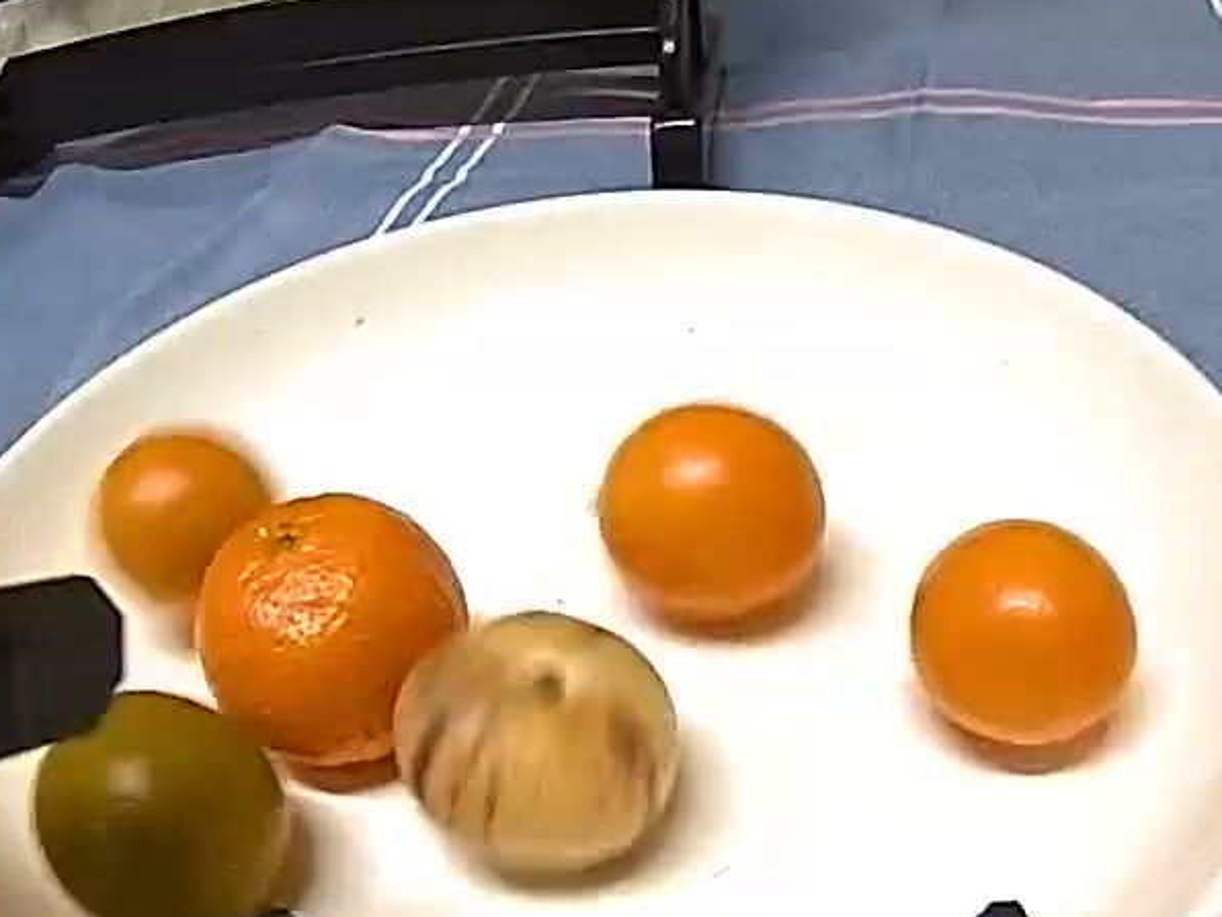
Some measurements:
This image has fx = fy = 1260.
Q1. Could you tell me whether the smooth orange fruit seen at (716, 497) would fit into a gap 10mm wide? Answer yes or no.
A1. no

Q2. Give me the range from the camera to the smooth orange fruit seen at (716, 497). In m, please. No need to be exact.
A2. 0.20m, roughly.

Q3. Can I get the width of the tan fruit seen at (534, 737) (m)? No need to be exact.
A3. Around 0.04m, I'd say.

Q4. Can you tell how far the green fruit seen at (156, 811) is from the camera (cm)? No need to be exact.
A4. Its depth is about 16cm.

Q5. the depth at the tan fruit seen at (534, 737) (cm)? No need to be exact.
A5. The camera is 17cm from the tan fruit seen at (534, 737).

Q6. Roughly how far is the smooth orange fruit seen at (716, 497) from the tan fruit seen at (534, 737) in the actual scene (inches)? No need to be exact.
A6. They're about 2in apart.

